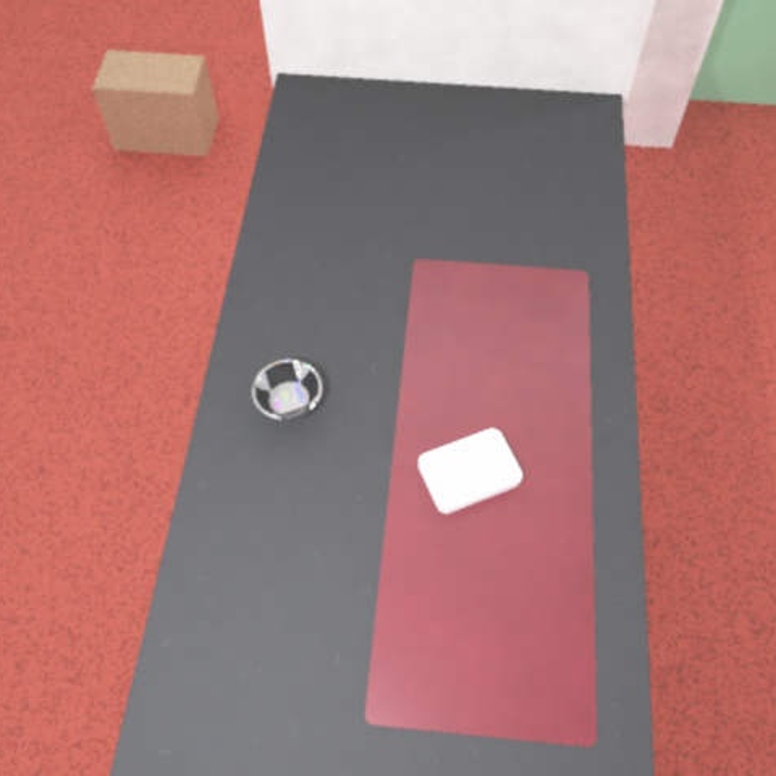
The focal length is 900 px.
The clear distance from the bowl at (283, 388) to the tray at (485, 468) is 142 millimetres.
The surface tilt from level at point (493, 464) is 0°.
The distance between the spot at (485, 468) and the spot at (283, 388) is 273 millimetres.
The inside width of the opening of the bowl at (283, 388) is 80 millimetres.
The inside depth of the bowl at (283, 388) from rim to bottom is 31 millimetres.
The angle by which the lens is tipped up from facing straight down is 31°.
